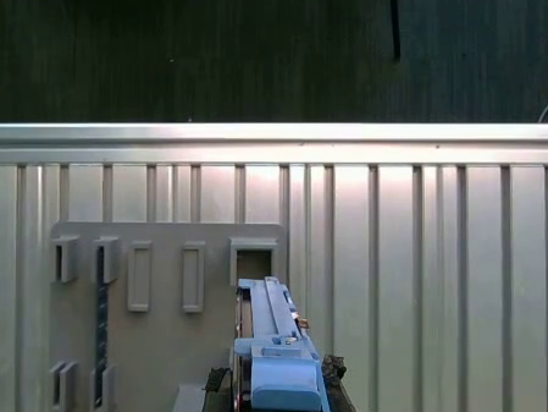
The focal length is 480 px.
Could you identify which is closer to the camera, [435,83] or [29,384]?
[29,384]

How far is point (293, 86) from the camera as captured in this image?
1254 mm

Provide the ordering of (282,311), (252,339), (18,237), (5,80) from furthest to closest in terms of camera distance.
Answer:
(5,80) > (18,237) > (282,311) > (252,339)

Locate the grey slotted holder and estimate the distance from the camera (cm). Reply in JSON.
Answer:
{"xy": [159, 314], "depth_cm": 41.9}

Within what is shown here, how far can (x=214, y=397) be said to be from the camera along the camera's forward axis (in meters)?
0.136

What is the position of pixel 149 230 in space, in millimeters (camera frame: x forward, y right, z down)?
(419, -109, 21)

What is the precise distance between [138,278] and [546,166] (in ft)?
1.237

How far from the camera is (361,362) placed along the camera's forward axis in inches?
17.28

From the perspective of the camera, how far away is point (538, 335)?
0.446 metres

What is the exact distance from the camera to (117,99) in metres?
1.226

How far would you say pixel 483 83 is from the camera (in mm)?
1294

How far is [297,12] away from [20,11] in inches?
28.87

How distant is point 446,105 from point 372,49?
24.3 cm

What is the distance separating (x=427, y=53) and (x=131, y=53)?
78.2cm

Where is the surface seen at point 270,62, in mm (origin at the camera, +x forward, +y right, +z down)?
(1250, -11, -373)

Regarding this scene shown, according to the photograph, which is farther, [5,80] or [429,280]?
[5,80]

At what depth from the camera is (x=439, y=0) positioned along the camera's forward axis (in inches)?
50.65

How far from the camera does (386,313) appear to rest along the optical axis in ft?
1.442

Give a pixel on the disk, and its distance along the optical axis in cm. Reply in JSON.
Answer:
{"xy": [272, 360], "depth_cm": 13.7}
